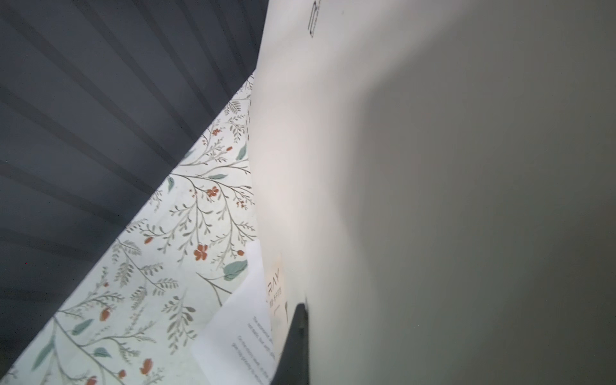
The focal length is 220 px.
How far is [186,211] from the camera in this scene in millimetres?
280

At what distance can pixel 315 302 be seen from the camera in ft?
0.365

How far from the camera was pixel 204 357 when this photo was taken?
19.8 centimetres

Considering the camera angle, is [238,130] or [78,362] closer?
[78,362]

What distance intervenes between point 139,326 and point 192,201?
135 mm

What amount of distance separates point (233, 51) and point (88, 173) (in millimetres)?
300

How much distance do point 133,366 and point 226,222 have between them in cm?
15.0

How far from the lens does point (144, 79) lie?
300 millimetres

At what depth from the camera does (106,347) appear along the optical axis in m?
0.220

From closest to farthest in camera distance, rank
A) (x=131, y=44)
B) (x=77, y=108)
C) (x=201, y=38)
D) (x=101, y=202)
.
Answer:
(x=77, y=108) → (x=131, y=44) → (x=101, y=202) → (x=201, y=38)

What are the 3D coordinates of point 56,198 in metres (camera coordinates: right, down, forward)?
(-0.302, 0.006, 0.259)

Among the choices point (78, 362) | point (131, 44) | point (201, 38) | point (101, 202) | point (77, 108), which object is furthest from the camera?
point (201, 38)

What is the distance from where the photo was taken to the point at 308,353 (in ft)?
0.246

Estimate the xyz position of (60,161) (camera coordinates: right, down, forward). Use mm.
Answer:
(-290, -34, 252)

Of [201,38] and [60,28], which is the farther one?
[201,38]

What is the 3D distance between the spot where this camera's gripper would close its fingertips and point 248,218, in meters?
0.181

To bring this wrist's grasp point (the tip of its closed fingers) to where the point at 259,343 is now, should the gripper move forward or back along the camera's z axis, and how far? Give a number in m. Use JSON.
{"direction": "forward", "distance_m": 0.102}

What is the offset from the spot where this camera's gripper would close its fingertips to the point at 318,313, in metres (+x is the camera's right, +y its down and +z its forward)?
(0.006, 0.004, 0.011)

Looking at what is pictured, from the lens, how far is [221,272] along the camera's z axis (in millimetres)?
233

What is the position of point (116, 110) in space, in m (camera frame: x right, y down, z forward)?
(-0.251, -0.101, 0.283)

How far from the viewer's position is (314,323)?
0.080 meters

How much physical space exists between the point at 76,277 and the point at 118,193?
0.371ft

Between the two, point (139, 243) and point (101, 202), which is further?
point (101, 202)

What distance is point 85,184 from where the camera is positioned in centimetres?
27.7

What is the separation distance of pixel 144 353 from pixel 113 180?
0.718ft

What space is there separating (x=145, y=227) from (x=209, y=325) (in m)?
0.156

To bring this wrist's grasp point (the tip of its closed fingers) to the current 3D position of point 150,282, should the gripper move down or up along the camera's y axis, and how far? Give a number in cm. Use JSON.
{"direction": "down", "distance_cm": 4.4}
